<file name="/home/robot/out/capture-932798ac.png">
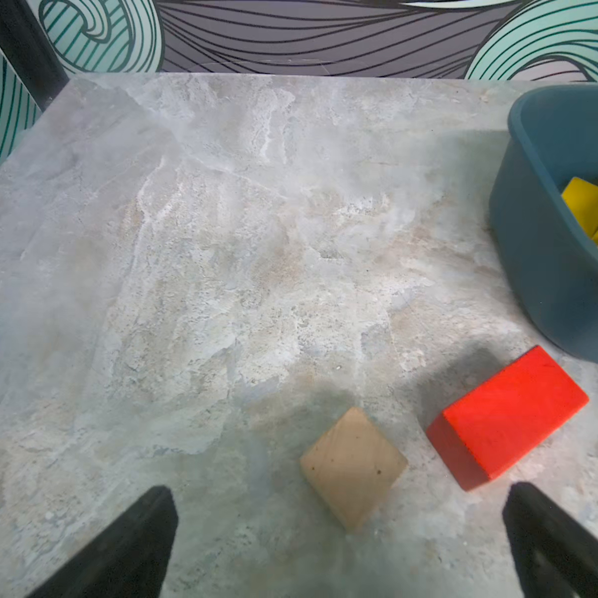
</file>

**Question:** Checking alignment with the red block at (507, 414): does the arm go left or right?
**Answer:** right

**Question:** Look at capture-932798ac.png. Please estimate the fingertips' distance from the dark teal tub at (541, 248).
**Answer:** 5.4 inches

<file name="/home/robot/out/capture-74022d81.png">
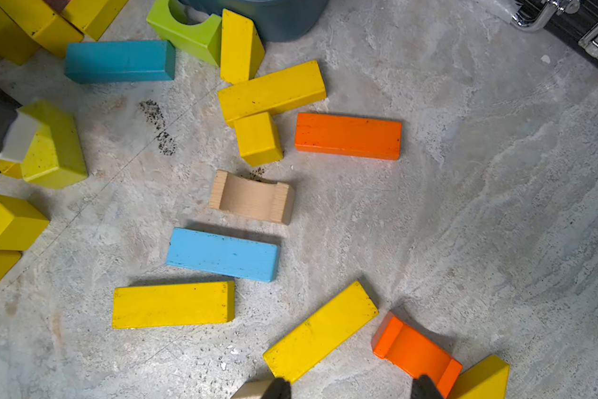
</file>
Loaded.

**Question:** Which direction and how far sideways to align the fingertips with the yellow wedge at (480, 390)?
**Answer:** right: 3.9 inches

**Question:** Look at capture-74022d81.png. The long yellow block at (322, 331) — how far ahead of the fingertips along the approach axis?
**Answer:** 4.8 inches

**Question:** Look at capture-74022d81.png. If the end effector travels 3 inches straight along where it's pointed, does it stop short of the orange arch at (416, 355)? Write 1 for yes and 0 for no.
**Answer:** 1

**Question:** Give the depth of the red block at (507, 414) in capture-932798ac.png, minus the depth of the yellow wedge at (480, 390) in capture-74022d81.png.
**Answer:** -3.9 inches

